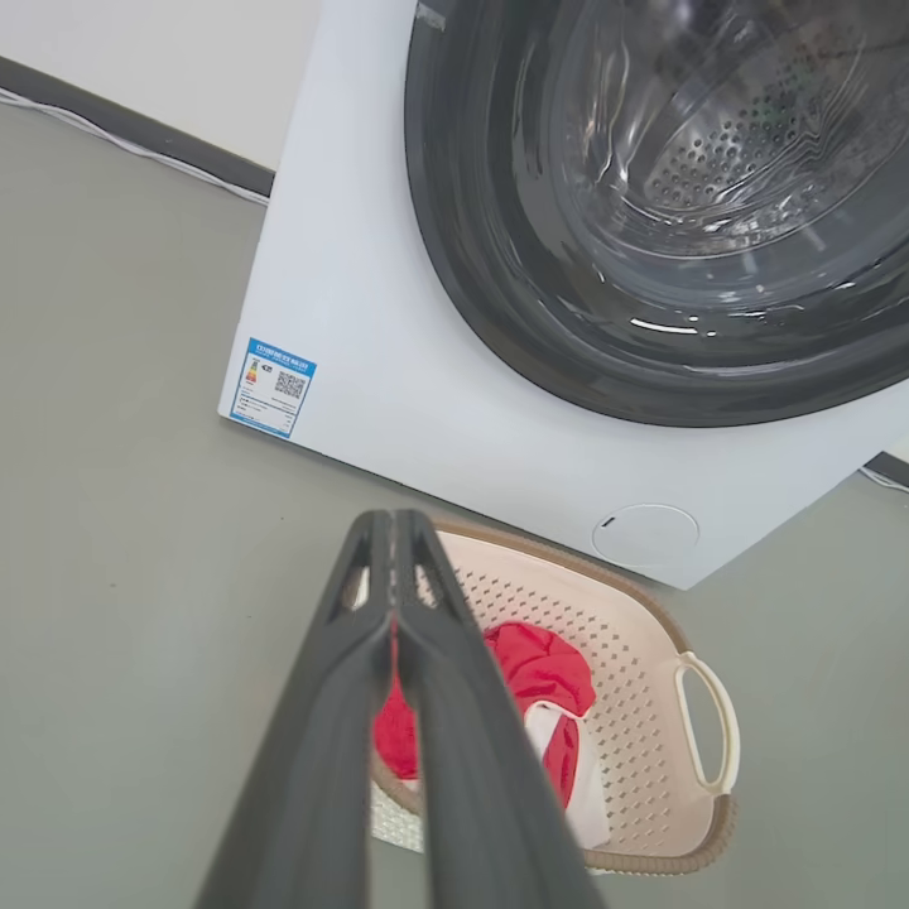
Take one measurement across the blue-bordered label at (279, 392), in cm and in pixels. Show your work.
Real size: about 6.8 cm
Endpoints: (239, 377), (303, 401)
Apparent size = sqrt((303 - 239)^2 + (401 - 377)^2) = 68 px
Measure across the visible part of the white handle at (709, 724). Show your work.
Real size: about 10.1 cm
Endpoints: (694, 656), (726, 794)
Apparent size = sqrt((726 - 694)^2 + (794 - 656)^2) = 142 px
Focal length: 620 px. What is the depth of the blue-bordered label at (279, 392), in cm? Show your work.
Depth = focal length * real size / apparent size = 620 * 6.8 / 68 = 62.0 cm
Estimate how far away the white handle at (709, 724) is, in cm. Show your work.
Depth = focal length * real size / apparent size = 620 * 10.1 / 142 = 44.1 cm
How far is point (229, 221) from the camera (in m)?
0.972
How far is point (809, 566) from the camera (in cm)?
90.1
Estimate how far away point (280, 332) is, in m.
0.575
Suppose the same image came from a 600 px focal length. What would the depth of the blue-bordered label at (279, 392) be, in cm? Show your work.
Depth = focal length * real size / apparent size = 600 * 6.8 / 68 = 60.0 cm
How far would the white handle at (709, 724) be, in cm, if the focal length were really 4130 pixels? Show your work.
Depth = focal length * real size / apparent size = 4130 * 10.1 / 142 = 293.8 cm
